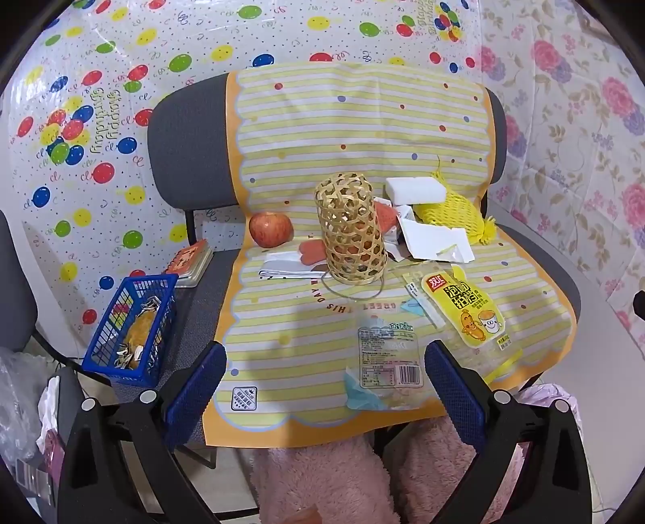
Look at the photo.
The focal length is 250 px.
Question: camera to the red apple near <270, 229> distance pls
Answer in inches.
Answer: It's roughly 17.3 inches from the lens.

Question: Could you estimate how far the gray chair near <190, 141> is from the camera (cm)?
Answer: It's 37.7 centimetres away.

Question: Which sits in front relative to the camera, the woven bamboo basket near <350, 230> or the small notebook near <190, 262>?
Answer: Going with the woven bamboo basket.

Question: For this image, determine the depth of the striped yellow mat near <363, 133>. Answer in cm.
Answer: Around 40.2 centimetres.

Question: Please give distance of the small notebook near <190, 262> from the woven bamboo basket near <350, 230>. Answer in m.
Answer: ~0.286 metres

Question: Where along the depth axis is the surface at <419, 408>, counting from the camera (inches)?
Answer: The camera is 8.5 inches from the surface at <419, 408>.

